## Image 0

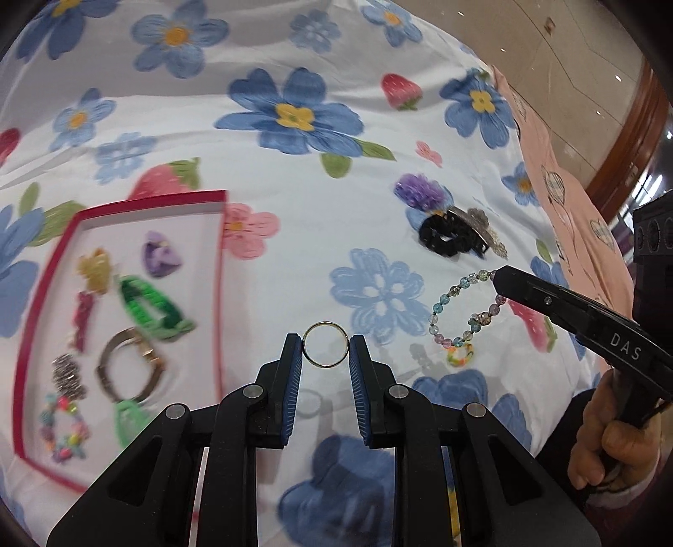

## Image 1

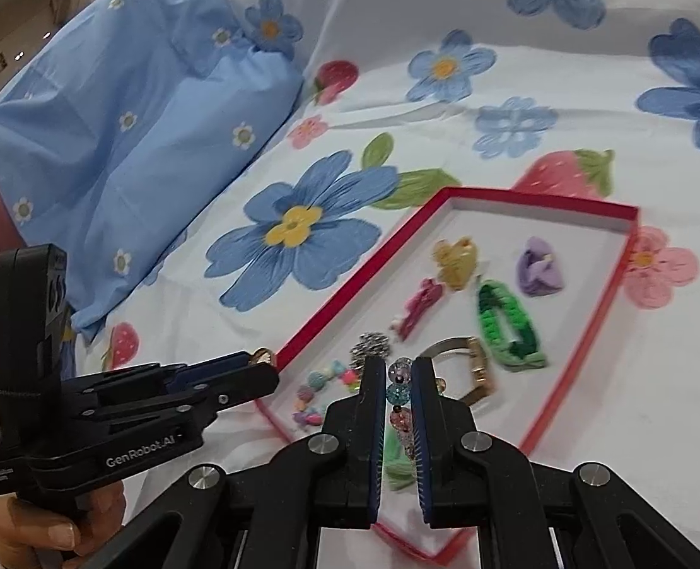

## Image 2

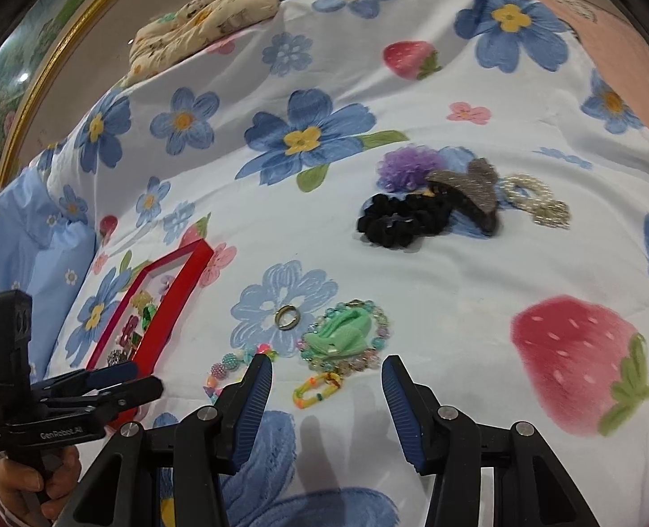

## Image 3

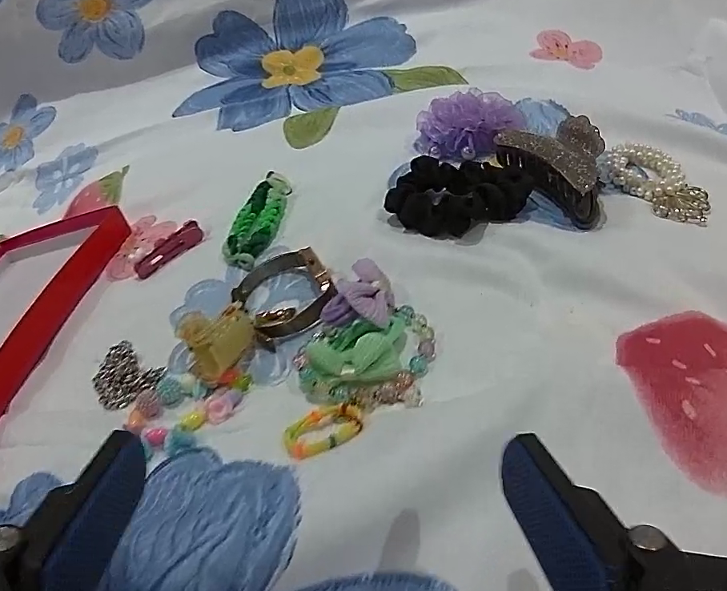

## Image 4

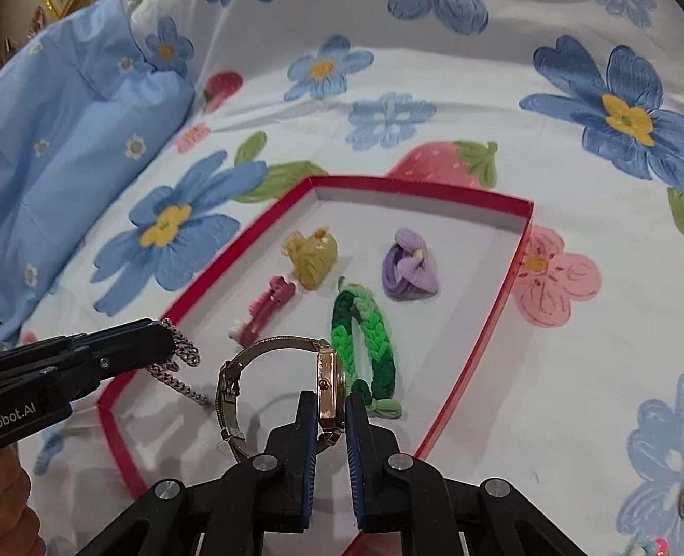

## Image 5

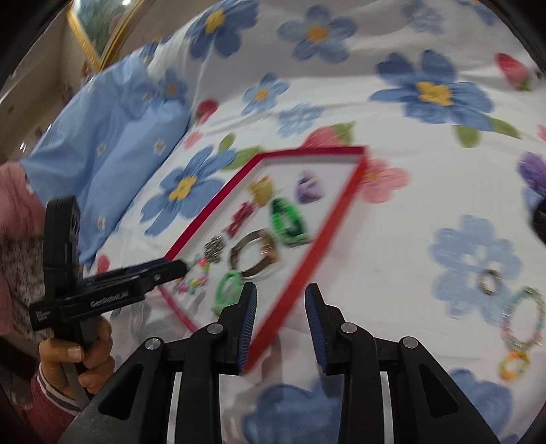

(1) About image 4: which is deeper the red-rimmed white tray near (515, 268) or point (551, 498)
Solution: the red-rimmed white tray near (515, 268)
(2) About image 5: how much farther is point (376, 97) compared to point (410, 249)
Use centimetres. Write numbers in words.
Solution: sixteen centimetres
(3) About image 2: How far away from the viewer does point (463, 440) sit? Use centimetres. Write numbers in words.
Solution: six centimetres
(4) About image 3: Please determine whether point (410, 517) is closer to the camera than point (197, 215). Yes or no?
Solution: yes
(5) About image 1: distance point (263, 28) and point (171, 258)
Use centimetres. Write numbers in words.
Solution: fifty-two centimetres
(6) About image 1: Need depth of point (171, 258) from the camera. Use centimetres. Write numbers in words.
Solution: sixty centimetres
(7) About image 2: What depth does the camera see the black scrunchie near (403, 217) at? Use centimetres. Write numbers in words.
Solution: twenty-five centimetres
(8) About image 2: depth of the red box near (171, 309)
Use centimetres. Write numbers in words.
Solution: thirty centimetres
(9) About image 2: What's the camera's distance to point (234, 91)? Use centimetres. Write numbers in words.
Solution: fifty centimetres
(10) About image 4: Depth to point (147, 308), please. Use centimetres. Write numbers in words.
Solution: twenty-seven centimetres
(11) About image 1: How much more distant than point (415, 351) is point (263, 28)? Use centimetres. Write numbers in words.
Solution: thirty-nine centimetres
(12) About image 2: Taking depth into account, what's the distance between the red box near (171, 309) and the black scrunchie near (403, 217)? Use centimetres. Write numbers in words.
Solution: twenty-nine centimetres
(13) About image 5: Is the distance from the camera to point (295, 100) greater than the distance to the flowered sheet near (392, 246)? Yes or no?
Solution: yes
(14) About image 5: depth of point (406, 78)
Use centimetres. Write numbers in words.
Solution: thirty centimetres
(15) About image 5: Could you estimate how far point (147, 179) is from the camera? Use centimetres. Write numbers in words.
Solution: fifty-eight centimetres
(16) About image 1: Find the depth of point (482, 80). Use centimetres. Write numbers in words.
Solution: forty-six centimetres
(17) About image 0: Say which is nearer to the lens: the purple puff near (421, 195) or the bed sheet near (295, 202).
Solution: the bed sheet
